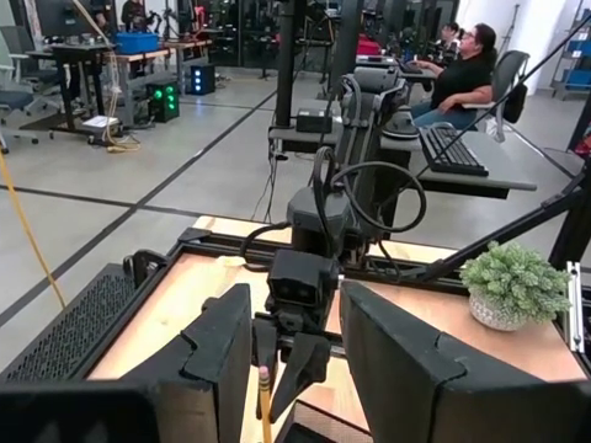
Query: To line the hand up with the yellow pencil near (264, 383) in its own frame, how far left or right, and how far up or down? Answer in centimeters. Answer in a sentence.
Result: In gripper coordinates, pointing the fingers straight at the yellow pencil near (264, 383) calls for a shift of 0.6 centimeters to the left and 18.1 centimeters down.
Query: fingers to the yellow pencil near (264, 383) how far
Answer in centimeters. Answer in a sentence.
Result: Distance from the claw tips to the yellow pencil near (264, 383) is estimated at 24.9 centimeters.
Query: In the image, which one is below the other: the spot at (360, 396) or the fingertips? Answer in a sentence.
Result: In the image, the spot at (360, 396) is below the fingertips.
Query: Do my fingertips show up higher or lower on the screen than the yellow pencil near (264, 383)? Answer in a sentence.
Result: The fingertips are higher in the photo.
